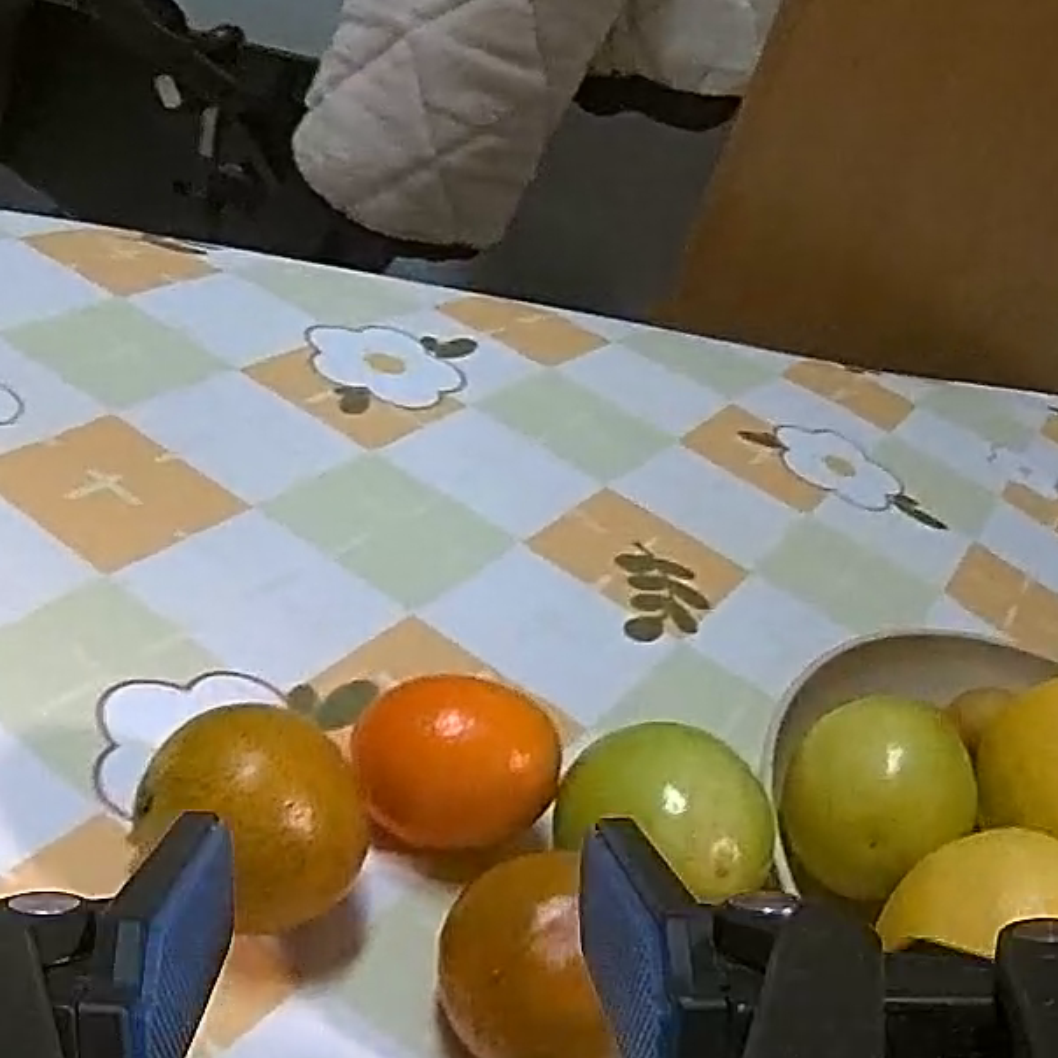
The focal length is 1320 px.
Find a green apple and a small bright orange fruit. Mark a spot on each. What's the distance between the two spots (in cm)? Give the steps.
Green apple: at (670, 778), depth ≈ 25.3 cm
Small bright orange fruit: at (454, 755), depth ≈ 26.0 cm
Difference in the image plane ≈ 4.3 cm
Depth difference = 26.0 - 25.3 = 0.7 cm
Distance = sqrt(difference in the image plane^2 + depth difference^2) = sqrt(4.3^2 + 0.7^2) = 4.4 cm
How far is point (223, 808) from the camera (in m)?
0.224
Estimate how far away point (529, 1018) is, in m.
0.214
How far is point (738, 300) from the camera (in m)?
0.719
